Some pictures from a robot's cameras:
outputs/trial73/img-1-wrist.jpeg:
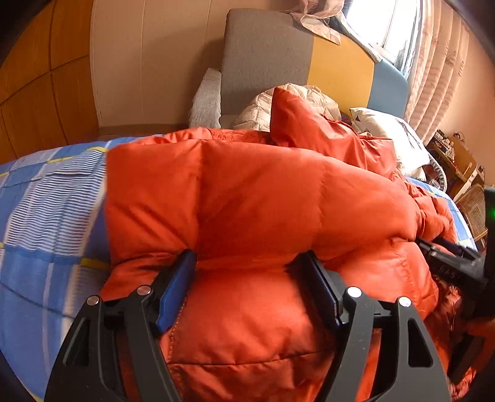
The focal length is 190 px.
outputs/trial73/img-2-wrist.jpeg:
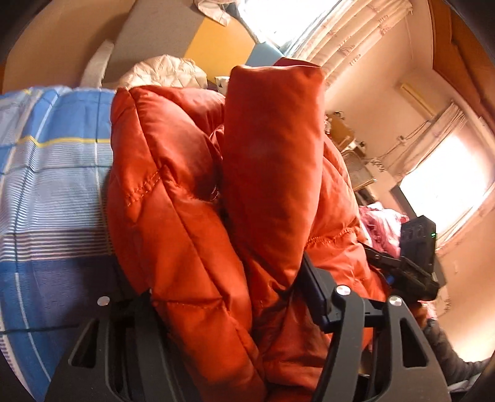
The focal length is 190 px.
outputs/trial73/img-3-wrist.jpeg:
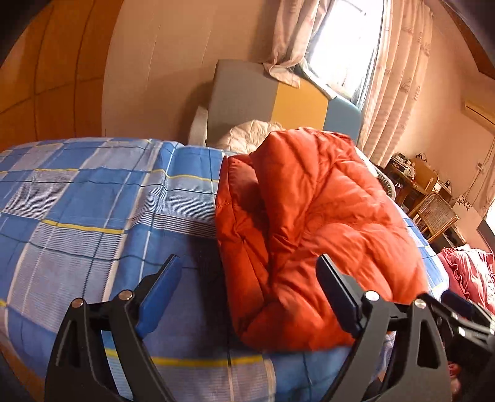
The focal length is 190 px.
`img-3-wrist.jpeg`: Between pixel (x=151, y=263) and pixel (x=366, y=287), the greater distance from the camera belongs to pixel (x=151, y=263).
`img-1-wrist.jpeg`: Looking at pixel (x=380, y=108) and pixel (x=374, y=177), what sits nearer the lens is pixel (x=374, y=177).
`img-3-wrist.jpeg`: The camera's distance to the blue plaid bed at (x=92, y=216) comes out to 20.8 cm.
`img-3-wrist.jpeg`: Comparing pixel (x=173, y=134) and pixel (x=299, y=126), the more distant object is pixel (x=173, y=134).
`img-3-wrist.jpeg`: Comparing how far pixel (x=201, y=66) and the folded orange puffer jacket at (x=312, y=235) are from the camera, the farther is pixel (x=201, y=66).
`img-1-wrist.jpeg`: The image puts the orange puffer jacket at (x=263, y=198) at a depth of 10.0 cm.
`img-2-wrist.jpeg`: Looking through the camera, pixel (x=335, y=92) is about 177.8 cm away.
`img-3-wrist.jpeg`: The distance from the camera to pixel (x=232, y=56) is 101.3 cm.
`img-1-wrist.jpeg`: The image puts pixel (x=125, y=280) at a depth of 8.3 cm.
